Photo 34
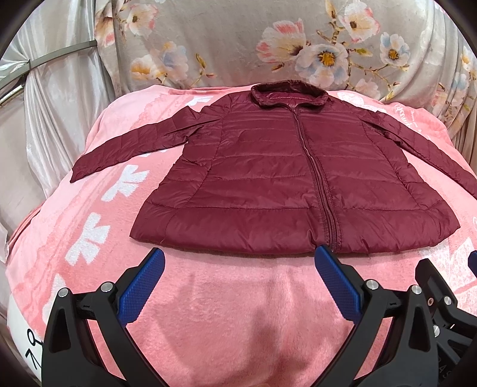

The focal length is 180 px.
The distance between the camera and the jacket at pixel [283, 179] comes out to 0.25 m.
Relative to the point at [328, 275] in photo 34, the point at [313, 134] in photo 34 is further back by 0.28 m.
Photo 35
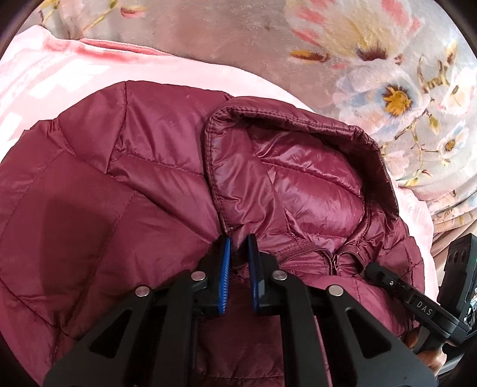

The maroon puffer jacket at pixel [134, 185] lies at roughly 0.09 m from the camera.
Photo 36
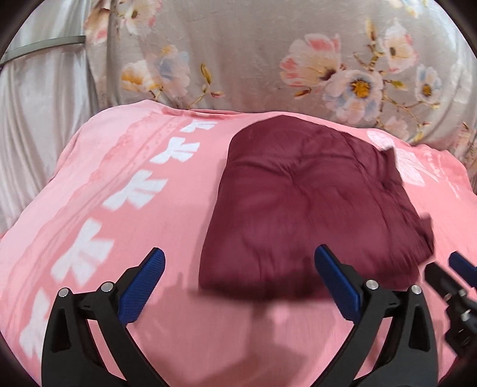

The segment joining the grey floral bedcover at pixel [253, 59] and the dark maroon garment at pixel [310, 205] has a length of 0.44 m.
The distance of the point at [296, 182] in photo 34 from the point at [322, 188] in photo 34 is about 0.04 m.
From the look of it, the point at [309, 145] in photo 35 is 0.16 m from the camera.
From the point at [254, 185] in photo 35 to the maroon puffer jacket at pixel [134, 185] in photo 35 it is 0.07 m.
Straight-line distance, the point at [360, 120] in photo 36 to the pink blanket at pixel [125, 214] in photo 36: 0.68 m.
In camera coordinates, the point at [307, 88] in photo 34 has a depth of 0.48 m.
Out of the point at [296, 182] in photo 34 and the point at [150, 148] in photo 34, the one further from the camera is the point at [150, 148] in photo 34.
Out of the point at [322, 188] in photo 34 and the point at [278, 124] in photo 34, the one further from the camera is the point at [278, 124] in photo 34.
